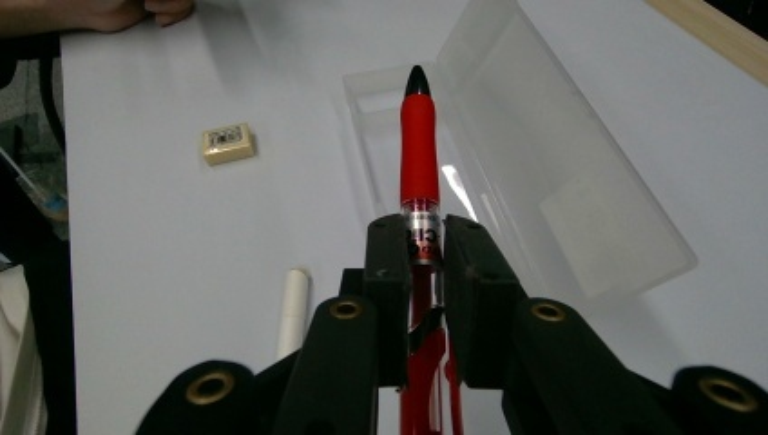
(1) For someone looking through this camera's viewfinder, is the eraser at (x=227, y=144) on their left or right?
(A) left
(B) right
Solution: (A)
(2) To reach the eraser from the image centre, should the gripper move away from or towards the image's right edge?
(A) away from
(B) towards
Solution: (A)
